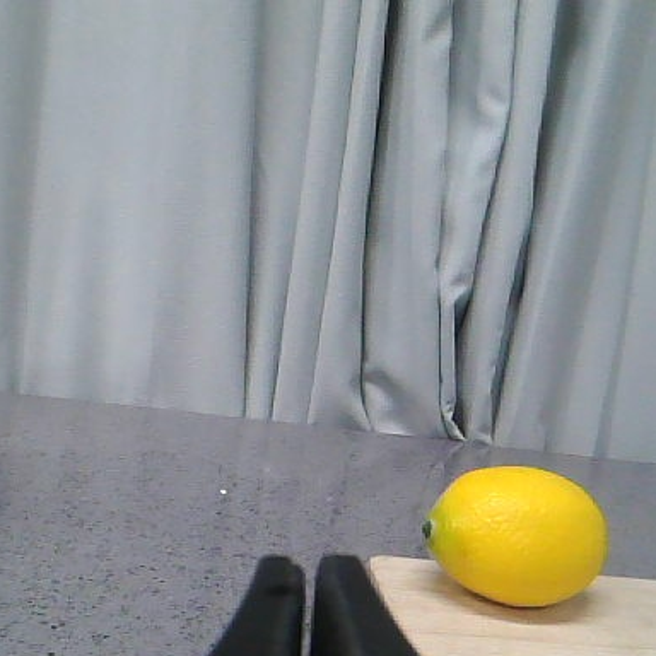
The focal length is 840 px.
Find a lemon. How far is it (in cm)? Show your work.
Position in the image: (518, 533)
Opposite edges: (442, 496), (596, 573)
Size in pixels = sqrt((596 - 442)^2 + (573 - 496)^2) = 172 px
Physical size: about 7.8 cm
Depth = focal length * physical size / size in pixels = 840 * 7.8 / 172 = 38.1 cm
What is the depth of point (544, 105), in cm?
72.1
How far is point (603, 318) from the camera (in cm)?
79.9
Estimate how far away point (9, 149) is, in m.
0.69
